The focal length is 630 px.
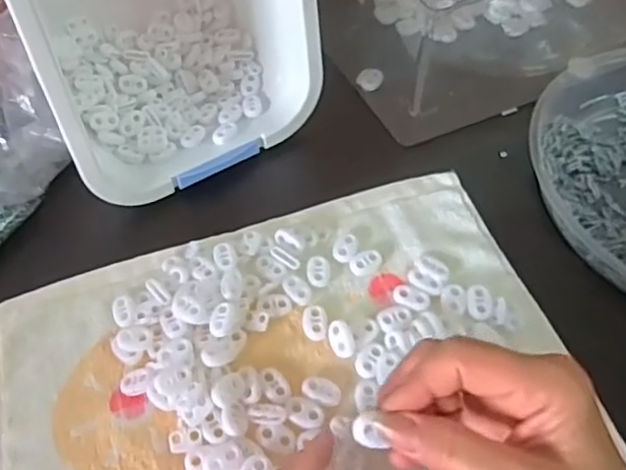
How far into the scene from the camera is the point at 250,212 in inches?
20.91

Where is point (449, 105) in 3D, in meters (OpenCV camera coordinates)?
(0.108, -0.106, 0.515)

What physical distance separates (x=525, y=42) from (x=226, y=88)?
0.265m

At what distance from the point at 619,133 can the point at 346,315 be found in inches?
10.26

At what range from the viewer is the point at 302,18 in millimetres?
428

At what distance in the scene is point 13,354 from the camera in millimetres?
380

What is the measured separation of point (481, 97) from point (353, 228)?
169mm

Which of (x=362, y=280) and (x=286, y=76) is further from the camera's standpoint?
(x=286, y=76)

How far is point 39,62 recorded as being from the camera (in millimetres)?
337

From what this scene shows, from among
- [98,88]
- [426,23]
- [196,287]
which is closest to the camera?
[196,287]

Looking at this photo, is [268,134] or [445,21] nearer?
[268,134]

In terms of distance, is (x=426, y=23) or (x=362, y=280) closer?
(x=362, y=280)

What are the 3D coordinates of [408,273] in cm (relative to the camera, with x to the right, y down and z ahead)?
(6.0, 2.3, 42.5)

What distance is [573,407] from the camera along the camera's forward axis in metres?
0.280

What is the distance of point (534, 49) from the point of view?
0.553m

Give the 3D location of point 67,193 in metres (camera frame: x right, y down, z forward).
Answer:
(-0.186, -0.031, 0.455)

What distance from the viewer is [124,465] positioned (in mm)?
354

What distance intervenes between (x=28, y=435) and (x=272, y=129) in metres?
0.265

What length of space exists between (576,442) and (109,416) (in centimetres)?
24.0

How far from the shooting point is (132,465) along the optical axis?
35.5 centimetres

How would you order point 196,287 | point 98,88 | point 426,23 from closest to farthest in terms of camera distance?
point 196,287
point 98,88
point 426,23

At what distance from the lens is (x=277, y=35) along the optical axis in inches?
18.12

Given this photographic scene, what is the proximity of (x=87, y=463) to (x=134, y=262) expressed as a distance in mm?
127
